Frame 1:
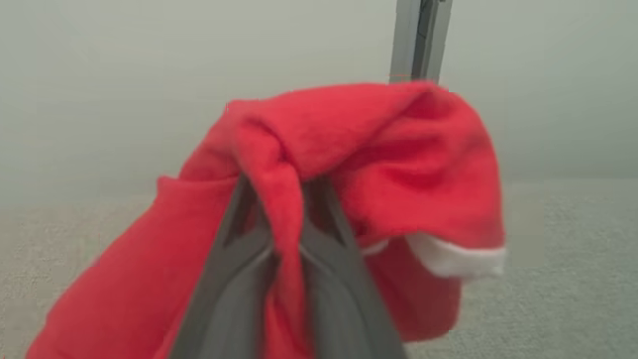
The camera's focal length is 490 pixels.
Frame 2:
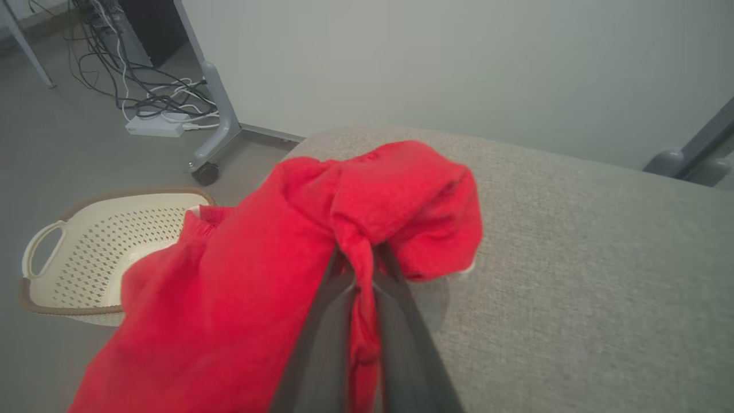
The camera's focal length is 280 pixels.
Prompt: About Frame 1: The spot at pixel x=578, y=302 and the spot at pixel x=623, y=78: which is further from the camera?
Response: spot at pixel x=623, y=78

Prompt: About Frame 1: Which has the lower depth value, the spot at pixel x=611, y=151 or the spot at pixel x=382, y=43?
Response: spot at pixel x=382, y=43

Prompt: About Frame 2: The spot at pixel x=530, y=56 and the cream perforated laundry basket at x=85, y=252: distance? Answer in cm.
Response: 80.7

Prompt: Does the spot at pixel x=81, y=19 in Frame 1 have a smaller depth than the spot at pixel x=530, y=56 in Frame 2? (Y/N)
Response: N

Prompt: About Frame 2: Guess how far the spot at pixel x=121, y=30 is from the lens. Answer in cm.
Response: 94.0

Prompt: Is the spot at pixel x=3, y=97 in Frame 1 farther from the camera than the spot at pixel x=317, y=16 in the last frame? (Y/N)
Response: Y

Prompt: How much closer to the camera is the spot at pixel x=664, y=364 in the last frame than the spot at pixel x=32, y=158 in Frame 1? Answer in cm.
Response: 56.5

